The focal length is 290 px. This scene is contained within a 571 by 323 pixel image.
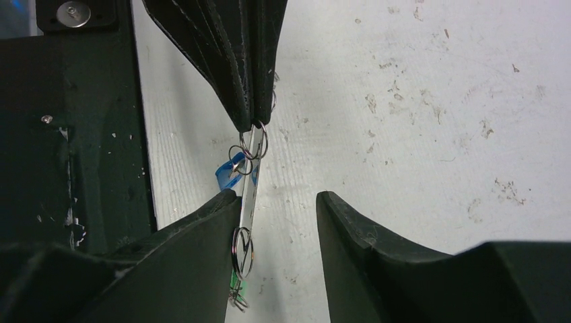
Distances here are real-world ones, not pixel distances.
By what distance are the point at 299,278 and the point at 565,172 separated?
317 millimetres

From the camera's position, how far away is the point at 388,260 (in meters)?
0.06

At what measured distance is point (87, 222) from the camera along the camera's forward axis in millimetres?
245

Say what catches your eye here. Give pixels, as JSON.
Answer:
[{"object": "keyring", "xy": [250, 180]}, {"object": "green tag", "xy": [243, 287]}, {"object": "blue tag", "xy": [225, 171]}]

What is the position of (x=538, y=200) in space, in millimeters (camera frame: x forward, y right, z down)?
(305, 270, 41)

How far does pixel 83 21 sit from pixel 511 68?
18.52 inches

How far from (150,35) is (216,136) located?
0.13 meters

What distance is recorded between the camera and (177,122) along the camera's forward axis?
27.6cm

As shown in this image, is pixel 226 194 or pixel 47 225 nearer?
pixel 226 194

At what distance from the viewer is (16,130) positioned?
0.25 meters

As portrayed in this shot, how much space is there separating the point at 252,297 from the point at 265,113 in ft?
0.57

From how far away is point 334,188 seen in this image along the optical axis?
28.0 centimetres

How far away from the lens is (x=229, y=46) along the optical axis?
11.5 centimetres

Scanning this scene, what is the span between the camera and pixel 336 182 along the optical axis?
0.28 meters

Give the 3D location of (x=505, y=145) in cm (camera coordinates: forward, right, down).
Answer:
(31.6, 24.3, -1.7)

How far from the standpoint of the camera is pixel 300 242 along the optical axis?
0.26 meters

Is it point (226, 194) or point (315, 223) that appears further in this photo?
point (315, 223)

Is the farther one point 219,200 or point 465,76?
point 465,76
